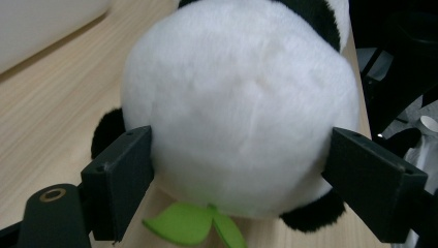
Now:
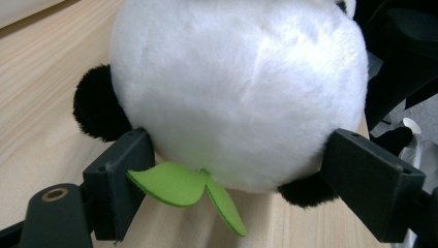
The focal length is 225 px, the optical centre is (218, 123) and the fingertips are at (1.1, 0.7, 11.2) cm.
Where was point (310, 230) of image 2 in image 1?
[311, 247]
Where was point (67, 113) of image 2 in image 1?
[89, 131]
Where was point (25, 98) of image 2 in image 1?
[53, 118]
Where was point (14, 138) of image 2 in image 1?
[46, 154]
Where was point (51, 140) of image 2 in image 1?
[75, 155]
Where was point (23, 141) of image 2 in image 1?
[52, 156]
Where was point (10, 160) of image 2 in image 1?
[43, 173]
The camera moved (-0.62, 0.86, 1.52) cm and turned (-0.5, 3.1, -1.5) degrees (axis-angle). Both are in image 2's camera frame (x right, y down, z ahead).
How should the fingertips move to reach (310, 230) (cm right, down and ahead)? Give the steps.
Same point in image 1: (311, 247)
Lens distortion: small
With the camera's turn undone = (311, 247) rotated by (0.5, -3.1, 1.5) degrees = (294, 244)
Parallax in x = 294 − 310 = -16 px
Pixels from centre = 294 − 218 = 76 px
Depth = (focal length × move right − pixels from centre × move ahead) ÷ parallax = (225 × (-0.62) − 76 × 1.52) ÷ (-16) = (-139.5 − 115.52) ÷ (-16) = -255.02 ÷ (-16) = 15.9 cm
Right of the camera ≈ 6.7 cm
Down from the camera ≈ 7.7 cm
From the fingertips = (right, down, depth) − fingertips = (6.7, 7.7, 15.9) − (1.1, 0.7, 11.2) = (5.6, 7.0, 4.7) cm
Between the fingers? no
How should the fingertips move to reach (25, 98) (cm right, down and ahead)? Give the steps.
Same point in image 1: (53, 118)
Lens distortion: small
With the camera's turn undone = (53, 118) rotated by (0.5, -3.1, 1.5) degrees = (34, 111)
Parallax in y = 111 − 98 = 13 px
Pixels from centre = 111 − 123 = -12 px
Depth = (focal length × move down − pixels from centre × move ahead) ÷ parallax = (225 × 0.86 − (-12) × 1.52) ÷ 13 = (193.5 − (-18.24)) ÷ 13 = 211.74 ÷ 13 = 16.3 cm
Right of the camera ≈ -14.2 cm
Down from the camera ≈ -1.8 cm
From the fingertips = (right, down, depth) − fingertips = (-14.2, -1.8, 16.3) − (1.1, 0.7, 11.2) = (-15.3, -2.5, 5.1) cm
Between the fingers? no
